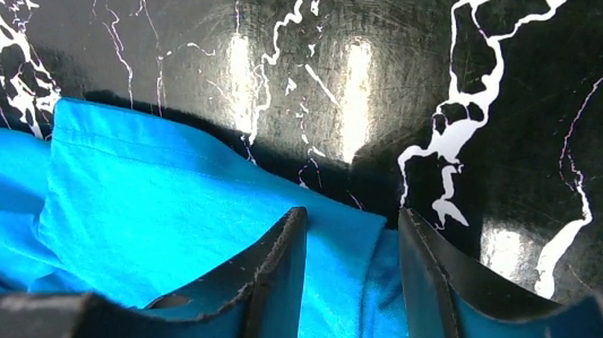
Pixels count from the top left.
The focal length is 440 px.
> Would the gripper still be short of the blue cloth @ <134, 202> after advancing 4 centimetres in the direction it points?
no
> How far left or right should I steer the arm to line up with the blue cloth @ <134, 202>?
left 9.5 centimetres
